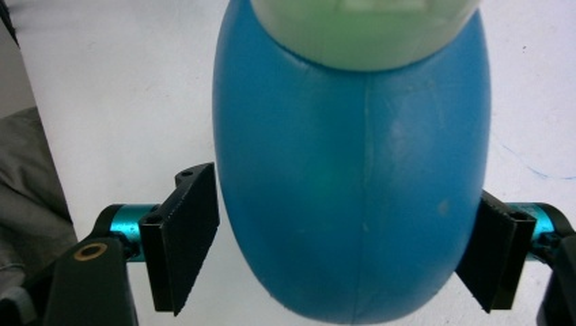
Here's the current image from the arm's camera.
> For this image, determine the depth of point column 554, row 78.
Roughly 235 millimeters
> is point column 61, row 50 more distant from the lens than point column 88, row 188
Yes
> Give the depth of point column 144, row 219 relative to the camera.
Roughly 68 millimeters
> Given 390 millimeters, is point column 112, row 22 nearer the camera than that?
Yes
